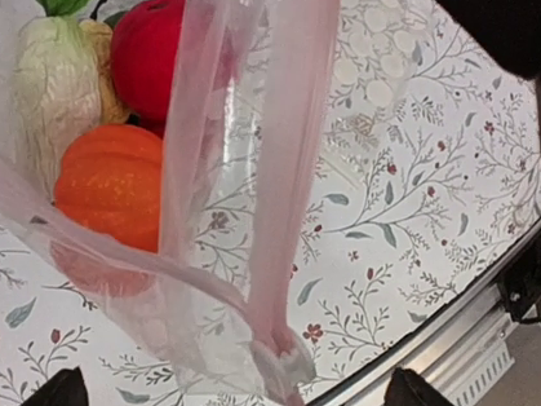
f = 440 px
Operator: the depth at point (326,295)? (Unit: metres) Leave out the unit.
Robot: 0.392
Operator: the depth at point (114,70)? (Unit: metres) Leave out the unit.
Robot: 0.237
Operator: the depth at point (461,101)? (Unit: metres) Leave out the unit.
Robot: 0.495
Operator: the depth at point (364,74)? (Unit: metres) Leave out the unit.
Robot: 0.442
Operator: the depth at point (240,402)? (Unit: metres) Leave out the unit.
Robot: 0.350
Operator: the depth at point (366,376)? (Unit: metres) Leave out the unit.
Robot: 0.397
